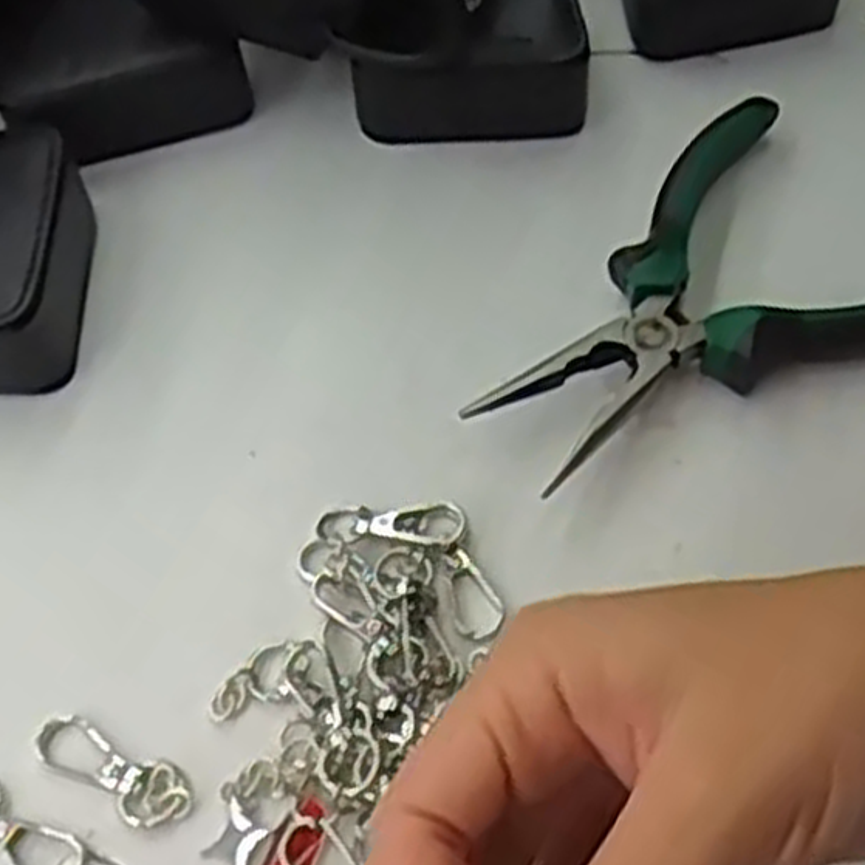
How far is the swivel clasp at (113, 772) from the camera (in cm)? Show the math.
Opposite edges: (36, 734), (189, 813)
True span ≈ 4.1 cm
Apparent span = √((189 − 36)² + (813 − 734)²) = 172 px
Focal length ≈ 1240 px
Distance from the camera = focal length × true span / apparent span = 1240 × 4.1 / 172 = 29.6 cm
